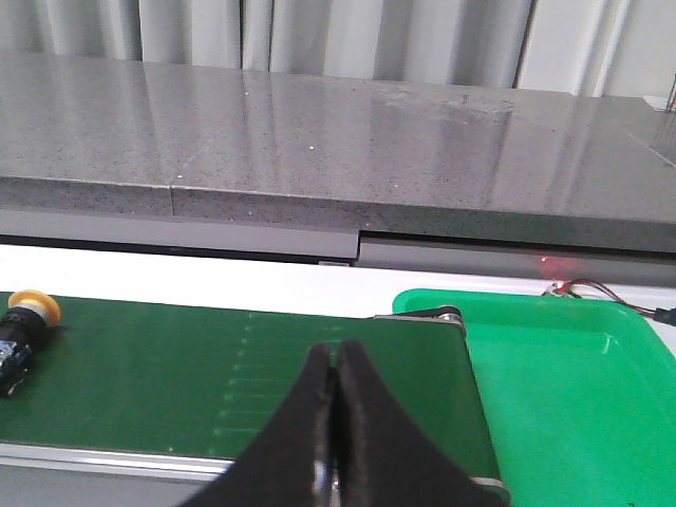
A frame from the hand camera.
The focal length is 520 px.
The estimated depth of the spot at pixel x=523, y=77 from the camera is 114.9 cm.
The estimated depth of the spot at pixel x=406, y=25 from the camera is 112.2 cm.
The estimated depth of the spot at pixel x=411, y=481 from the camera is 6.4 cm.
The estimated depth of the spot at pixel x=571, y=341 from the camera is 55.0 cm.
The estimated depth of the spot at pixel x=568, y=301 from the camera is 55.9 cm.
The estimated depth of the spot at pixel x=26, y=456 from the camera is 32.5 cm.
